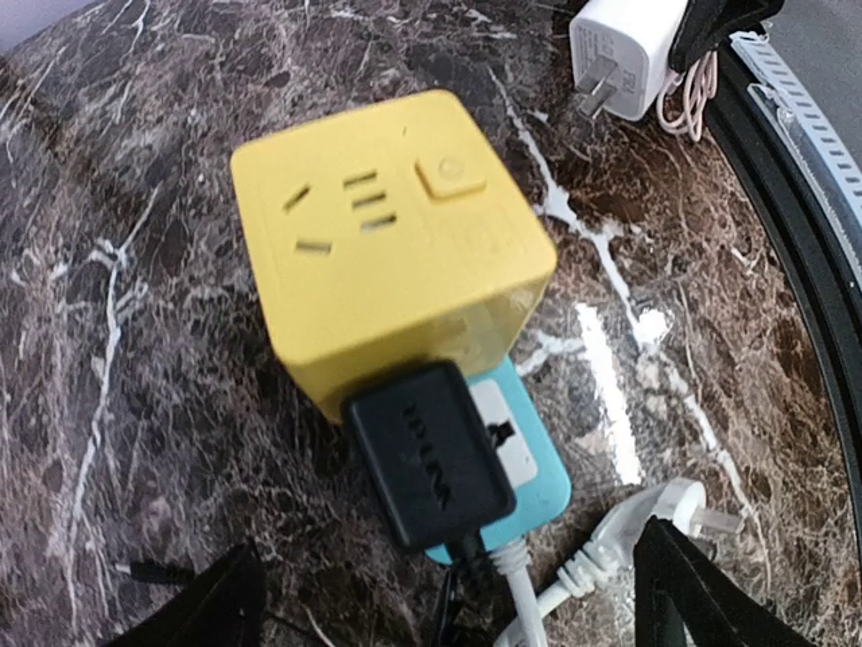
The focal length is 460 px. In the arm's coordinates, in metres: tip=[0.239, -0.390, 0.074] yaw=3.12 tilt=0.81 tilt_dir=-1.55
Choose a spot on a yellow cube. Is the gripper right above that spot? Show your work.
Yellow cube: at (402, 252)
Spot straight below the gripper: (437, 546)
Gap right in the picture ≈ -0.003 m
Gap up in the picture ≈ 0.062 m
Picture right, in the arm's axes = (cos(yaw), sin(yaw)) = (cos(3.12), sin(3.12)) = (-1.000, 0.022)
Picture up, in the arm's axes = (-sin(yaw), cos(yaw)) = (-0.022, -1.000)
Move = gap right × picture right + gap up × picture up = -0.003 × (-1.000, 0.022) + 0.062 × (-0.022, -1.000) = (0.002, -0.062) m
New position = tip + move = (0.239, -0.390) + (0.002, -0.062) = (0.241, -0.452) m
Distance to move = √(0.002² + (-0.062)²) = 0.062 m
Lined up (within 0.02 m)? 0.062 ≥ 0.02, so no
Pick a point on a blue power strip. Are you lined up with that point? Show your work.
Blue power strip: at (528, 454)
Spot straight below the gripper: (437, 546)
Gap right in the picture ≈ 0.028 m
Gap up in the picture ≈ 0.029 m
Picture right, in the arm's axes = (cos(yaw), sin(yaw)) = (cos(3.12), sin(3.12)) = (-1.000, 0.022)
Picture up, in the arm's axes = (-sin(yaw), cos(yaw)) = (-0.022, -1.000)
Move = gap right × picture right + gap up × picture up = 0.028 × (-1.000, 0.022) + 0.029 × (-0.022, -1.000) = (-0.029, -0.028) m
New position = tip + move = (0.239, -0.390) + (-0.029, -0.028) = (0.210, -0.418) m
Distance to move = √((-0.029)² + (-0.028)²) = 0.040 m
Lined up (within 0.02 m)? 0.040 ≥ 0.02, so no
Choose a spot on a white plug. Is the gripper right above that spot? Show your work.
White plug: at (621, 37)
Spot straight below the gripper: (437, 546)
Gap right in the picture ≈ 0.056 m
Gap up in the picture ≈ 0.126 m
Picture right, in the arm's axes = (cos(yaw), sin(yaw)) = (cos(3.12), sin(3.12)) = (-1.000, 0.022)
Picture up, in the arm's axes = (-sin(yaw), cos(yaw)) = (-0.022, -1.000)
Move = gap right × picture right + gap up × picture up = 0.056 × (-1.000, 0.022) + 0.126 × (-0.022, -1.000) = (-0.059, -0.125) m
New position = tip + move = (0.239, -0.390) + (-0.059, -0.125) = (0.180, -0.515) m
Distance to move = √((-0.059)² + (-0.125)²) = 0.138 m
Lined up (within 0.02 m)? 0.138 ≥ 0.02, so no
